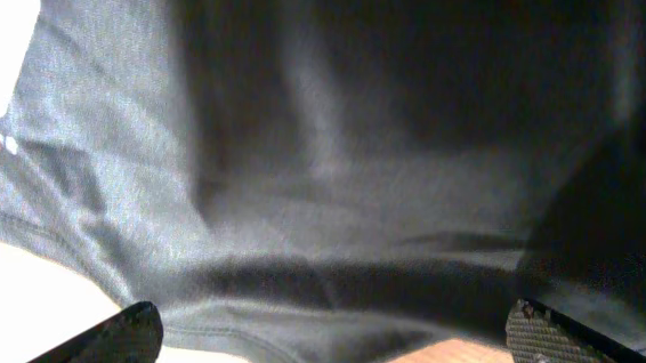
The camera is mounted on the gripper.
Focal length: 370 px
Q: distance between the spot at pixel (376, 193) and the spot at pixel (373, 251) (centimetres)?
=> About 2.0 centimetres.
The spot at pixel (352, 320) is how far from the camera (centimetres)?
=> It's 12.6 centimetres away.
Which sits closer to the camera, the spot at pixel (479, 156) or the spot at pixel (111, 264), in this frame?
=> The spot at pixel (479, 156) is in front.
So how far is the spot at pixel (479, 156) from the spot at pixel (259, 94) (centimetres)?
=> roughly 5.5 centimetres
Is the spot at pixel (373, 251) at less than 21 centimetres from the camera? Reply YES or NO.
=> YES
